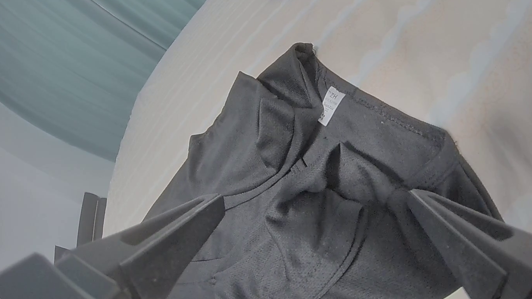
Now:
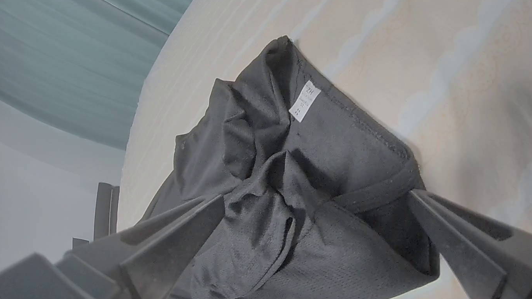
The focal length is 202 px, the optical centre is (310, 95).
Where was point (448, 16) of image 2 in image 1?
[442, 60]
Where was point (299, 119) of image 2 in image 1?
moved
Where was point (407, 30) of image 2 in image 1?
[403, 72]
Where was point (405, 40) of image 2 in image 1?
[400, 82]
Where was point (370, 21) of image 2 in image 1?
[368, 61]
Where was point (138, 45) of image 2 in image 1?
[135, 57]
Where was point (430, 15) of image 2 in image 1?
[425, 59]
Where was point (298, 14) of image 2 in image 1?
hidden
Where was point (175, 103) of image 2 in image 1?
[171, 122]
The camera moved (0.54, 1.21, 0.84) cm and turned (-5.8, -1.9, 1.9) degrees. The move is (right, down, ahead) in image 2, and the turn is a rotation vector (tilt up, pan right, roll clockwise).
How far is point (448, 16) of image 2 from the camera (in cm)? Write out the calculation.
Match in image 1: (442, 60)
Lens distortion: too large to triangulate
Depth: about 11.4 cm
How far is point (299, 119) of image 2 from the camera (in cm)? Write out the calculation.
Match in image 1: it moved, so can't triangulate
Depth: about 16.4 cm
